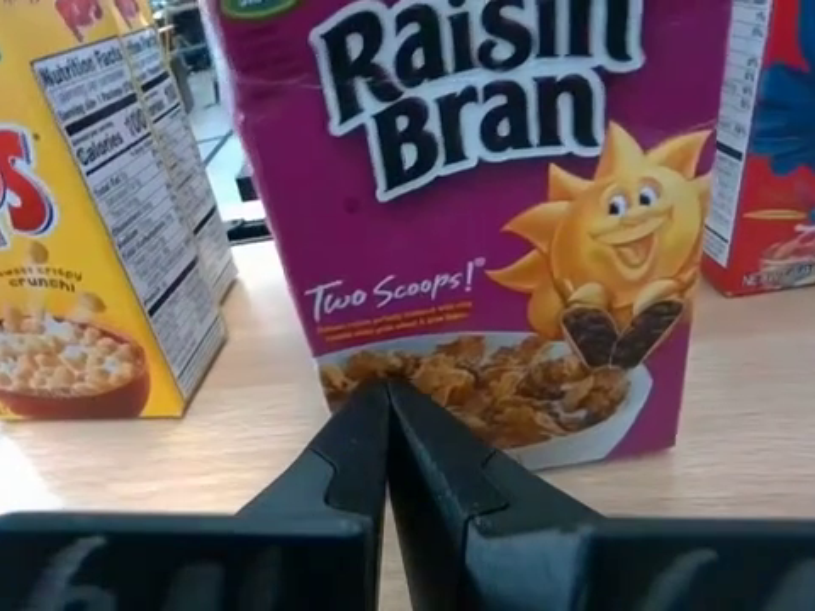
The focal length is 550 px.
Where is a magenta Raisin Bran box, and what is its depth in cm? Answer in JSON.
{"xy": [477, 141], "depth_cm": 8.6}
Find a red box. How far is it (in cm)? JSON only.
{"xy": [795, 202], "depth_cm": 14.6}
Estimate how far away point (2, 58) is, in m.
0.115
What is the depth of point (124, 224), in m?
0.145
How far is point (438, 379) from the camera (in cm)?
10.8
